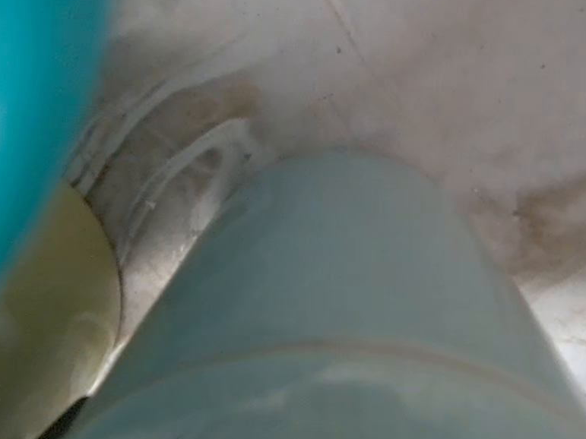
[request] Tell me the distance from the viewpoint to the spot at pixel (247, 156). Report lengths in centimeters. Reply in plain English.
[reply] In camera coordinates, the spot at pixel (247, 156) has a depth of 13.0 centimetres.
[request] Tell me the distance from the viewpoint to the spot at pixel (49, 339). Report lengths in centimeters. Reply in plain English.
[reply] In camera coordinates, the spot at pixel (49, 339) has a depth of 11.5 centimetres.
[request] Tell me the distance from the viewpoint to the spot at pixel (71, 203). Report lengths in centimeters. Reply in plain English.
[reply] In camera coordinates, the spot at pixel (71, 203) has a depth of 13.4 centimetres.
[request] Tell me the distance from the viewpoint to the spot at pixel (180, 70). Report lengths in centimeters. Reply in plain English.
[reply] In camera coordinates, the spot at pixel (180, 70) has a depth of 12.5 centimetres.
[request] Tell me the distance from the viewpoint to the spot at pixel (308, 88). Report lengths in centimeters. Reply in plain English.
[reply] In camera coordinates, the spot at pixel (308, 88) has a depth of 12.2 centimetres.
[request] Tell me the distance from the viewpoint to the spot at pixel (572, 411). Report lengths in centimeters. Reply in plain English.
[reply] In camera coordinates, the spot at pixel (572, 411) has a depth of 8.8 centimetres.
[request] More than 7 centimetres between the camera and the spot at pixel (488, 33)? Yes or no?
[reply] Yes.
[request] In three-dimensional space, how far apart are the spot at pixel (49, 339) and the spot at pixel (180, 70) (centimeters)? Reply in plain English.
[reply] Measured in 3D, the distance from the spot at pixel (49, 339) to the spot at pixel (180, 70) is 6.2 centimetres.
